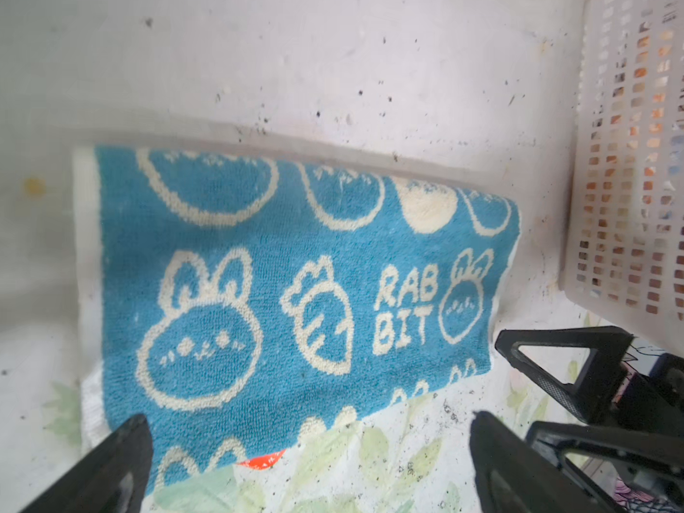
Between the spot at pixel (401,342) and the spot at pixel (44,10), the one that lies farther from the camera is the spot at pixel (401,342).
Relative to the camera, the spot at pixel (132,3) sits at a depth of 110 millimeters.
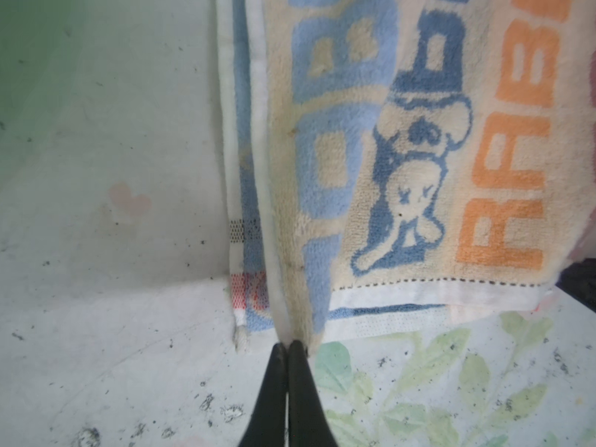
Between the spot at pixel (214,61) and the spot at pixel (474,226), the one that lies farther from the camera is the spot at pixel (474,226).
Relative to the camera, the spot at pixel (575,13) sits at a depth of 127 millimeters.
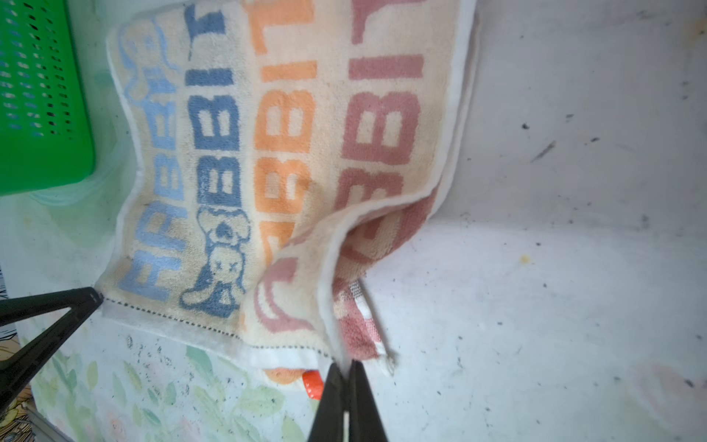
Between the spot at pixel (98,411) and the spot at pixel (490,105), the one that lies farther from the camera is the spot at pixel (98,411).
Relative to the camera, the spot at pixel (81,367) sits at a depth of 368 millimeters.
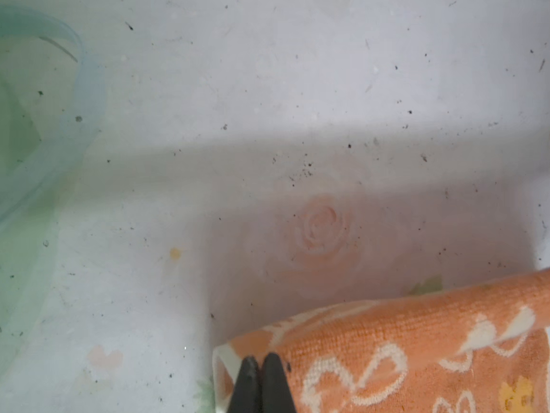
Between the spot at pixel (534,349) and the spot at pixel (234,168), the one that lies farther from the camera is the spot at pixel (534,349).
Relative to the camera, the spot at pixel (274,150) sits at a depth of 187 millimeters.
